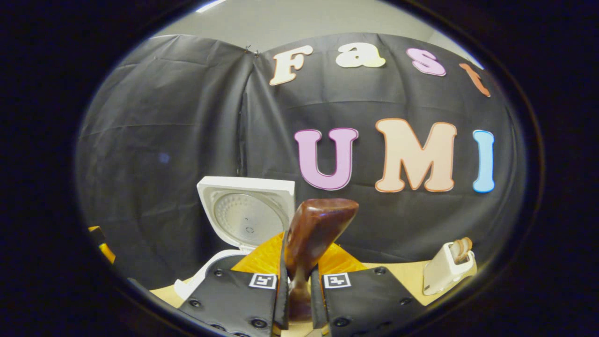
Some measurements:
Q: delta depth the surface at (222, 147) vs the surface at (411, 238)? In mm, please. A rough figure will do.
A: 285
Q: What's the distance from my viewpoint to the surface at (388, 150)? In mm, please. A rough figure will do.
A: 520
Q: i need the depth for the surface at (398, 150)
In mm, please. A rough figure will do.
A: 500
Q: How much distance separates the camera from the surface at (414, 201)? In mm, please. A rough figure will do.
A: 478
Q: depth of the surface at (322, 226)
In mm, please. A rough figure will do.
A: 67
